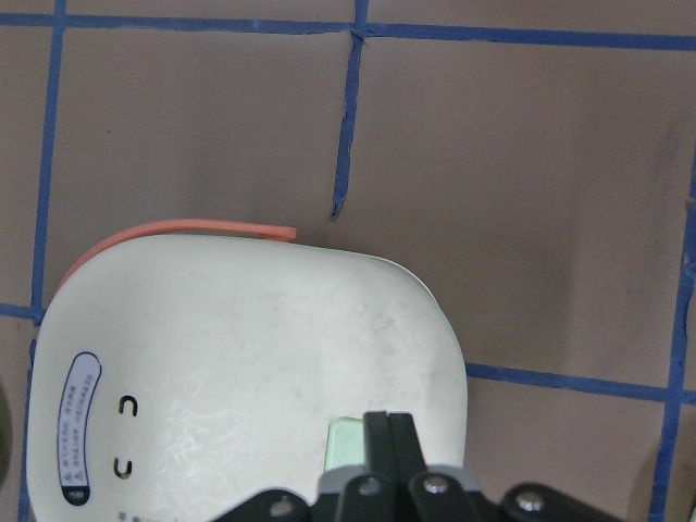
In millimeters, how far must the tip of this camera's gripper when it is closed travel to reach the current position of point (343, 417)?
32

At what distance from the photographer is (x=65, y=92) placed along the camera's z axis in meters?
0.405

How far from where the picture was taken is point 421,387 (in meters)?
0.188

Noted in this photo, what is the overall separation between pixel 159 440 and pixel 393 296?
0.355 feet

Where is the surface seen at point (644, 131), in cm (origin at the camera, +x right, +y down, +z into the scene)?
(19.8, -8.7, 34.3)

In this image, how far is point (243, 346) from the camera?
193mm

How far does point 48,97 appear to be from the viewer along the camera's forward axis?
1.335ft

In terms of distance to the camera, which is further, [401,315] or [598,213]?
[598,213]

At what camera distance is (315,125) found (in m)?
0.376

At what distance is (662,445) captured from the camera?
0.346 meters

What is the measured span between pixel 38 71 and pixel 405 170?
0.310 meters

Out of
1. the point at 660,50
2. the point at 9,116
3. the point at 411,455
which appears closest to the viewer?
the point at 411,455

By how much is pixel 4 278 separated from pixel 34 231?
48 millimetres

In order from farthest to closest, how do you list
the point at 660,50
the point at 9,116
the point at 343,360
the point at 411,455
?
1. the point at 9,116
2. the point at 660,50
3. the point at 343,360
4. the point at 411,455

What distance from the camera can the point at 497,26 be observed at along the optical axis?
356mm

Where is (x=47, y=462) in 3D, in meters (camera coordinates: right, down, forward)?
(-0.128, 0.085, 0.207)

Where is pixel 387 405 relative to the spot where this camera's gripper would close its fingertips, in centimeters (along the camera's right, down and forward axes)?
(0.2, -0.5, 2.7)

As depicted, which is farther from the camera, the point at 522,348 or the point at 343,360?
the point at 522,348

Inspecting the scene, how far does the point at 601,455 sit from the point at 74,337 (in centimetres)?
34.0

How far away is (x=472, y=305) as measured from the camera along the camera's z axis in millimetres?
362

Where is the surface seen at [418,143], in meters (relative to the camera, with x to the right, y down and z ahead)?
(0.046, -0.083, 0.365)

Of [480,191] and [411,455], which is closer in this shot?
[411,455]

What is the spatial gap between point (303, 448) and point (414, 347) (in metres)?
0.057

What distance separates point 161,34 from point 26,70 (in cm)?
12.1

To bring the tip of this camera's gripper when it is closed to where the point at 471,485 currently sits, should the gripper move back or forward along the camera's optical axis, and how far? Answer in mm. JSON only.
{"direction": "back", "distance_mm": 41}

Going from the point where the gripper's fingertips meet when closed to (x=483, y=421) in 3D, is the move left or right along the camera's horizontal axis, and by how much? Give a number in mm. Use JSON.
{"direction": "right", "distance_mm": 82}

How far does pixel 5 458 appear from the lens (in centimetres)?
41.8
